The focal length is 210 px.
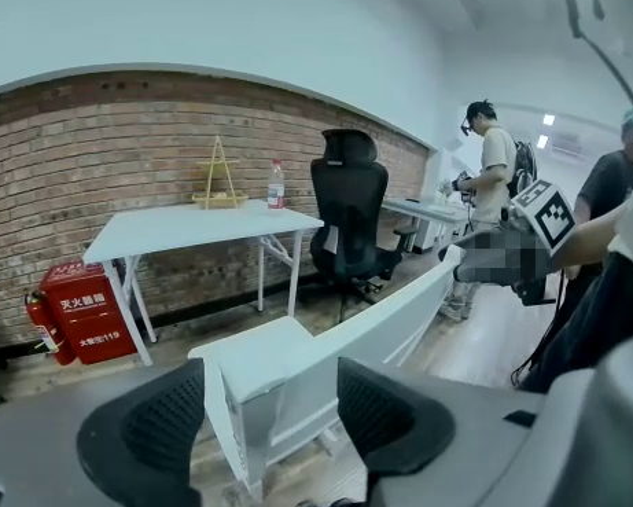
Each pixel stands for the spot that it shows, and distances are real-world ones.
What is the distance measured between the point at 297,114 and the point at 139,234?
1.172m

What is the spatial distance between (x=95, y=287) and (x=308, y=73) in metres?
1.592

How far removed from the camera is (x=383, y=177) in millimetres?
942

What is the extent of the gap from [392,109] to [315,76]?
88.4 cm

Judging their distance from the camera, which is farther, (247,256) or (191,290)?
(247,256)

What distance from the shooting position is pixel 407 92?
1.684 metres

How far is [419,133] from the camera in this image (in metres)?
2.034

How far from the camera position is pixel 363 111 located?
142.6 cm

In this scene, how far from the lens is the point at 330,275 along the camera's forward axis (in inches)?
51.18

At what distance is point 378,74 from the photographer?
4.502 ft

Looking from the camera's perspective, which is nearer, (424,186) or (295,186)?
(295,186)

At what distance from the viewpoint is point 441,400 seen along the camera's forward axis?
5.2 centimetres

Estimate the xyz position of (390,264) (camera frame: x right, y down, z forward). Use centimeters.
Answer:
(46.5, 6.7, 130.9)

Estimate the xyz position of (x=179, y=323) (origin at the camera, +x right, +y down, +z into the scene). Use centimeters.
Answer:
(-85.7, 45.5, 109.8)

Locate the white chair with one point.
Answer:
[290, 399]

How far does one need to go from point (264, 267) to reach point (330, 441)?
1112mm

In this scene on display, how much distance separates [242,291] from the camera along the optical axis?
54.59 inches

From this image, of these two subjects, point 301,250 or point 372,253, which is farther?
point 301,250
